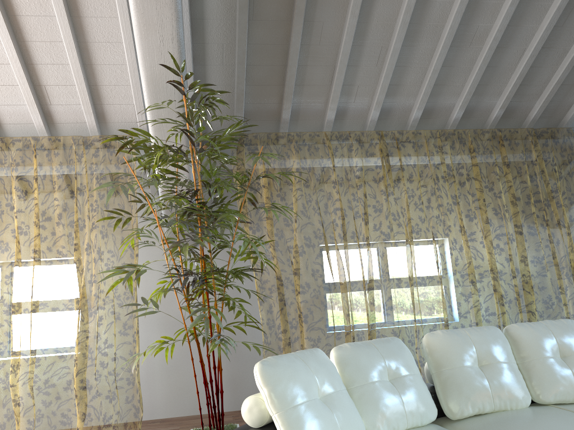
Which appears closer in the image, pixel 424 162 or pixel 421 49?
pixel 421 49

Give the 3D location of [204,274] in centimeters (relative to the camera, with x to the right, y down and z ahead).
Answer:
(-49, 35, 298)

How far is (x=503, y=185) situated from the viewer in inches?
396

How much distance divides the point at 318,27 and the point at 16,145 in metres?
9.98

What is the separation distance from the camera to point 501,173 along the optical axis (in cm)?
1004

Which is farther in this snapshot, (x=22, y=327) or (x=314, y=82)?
(x=22, y=327)

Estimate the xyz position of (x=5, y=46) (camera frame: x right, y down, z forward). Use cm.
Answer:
(-206, -124, 365)

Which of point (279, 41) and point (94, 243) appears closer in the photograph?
point (279, 41)

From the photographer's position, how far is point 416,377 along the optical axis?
244 cm

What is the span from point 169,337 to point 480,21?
3.46m

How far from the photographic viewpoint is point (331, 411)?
6.63 feet

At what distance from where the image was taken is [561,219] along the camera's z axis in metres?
9.56

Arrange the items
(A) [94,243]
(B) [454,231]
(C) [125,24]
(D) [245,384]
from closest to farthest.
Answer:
(C) [125,24]
(D) [245,384]
(B) [454,231]
(A) [94,243]

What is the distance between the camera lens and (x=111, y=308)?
10859mm

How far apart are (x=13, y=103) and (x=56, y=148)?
798 cm

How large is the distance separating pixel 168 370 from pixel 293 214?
6.17m

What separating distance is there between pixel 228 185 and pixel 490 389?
2008 millimetres

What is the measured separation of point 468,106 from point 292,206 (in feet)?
20.4

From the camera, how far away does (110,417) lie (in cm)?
1011

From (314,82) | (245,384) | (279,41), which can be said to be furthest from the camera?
(245,384)

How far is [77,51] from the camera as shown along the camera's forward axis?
148 inches

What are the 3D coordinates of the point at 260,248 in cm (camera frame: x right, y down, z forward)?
(-56, 72, 1069)

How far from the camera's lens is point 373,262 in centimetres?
1012
